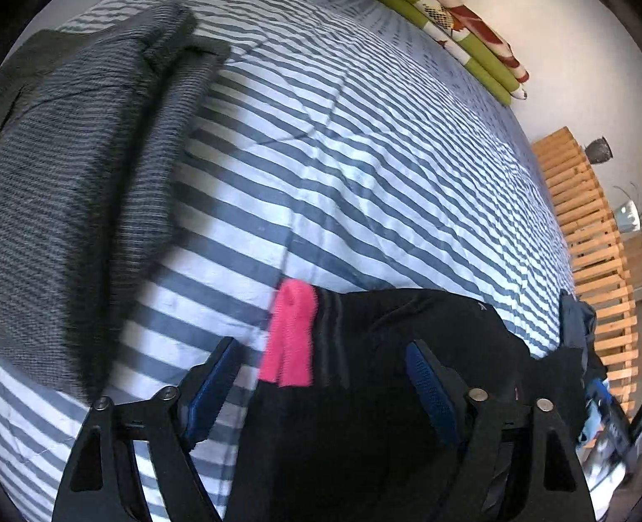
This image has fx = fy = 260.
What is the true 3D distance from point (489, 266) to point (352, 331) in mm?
Around 218 mm.
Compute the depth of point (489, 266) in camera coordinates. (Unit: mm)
261 mm, roughly.
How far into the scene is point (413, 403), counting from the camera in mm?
Roughly 139 mm from the viewpoint.
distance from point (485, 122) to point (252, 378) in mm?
Estimated: 735 mm.
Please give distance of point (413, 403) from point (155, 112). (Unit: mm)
Roughly 219 mm.
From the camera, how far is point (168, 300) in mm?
The depth is 114 mm.
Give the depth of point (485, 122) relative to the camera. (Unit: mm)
Around 499 mm.
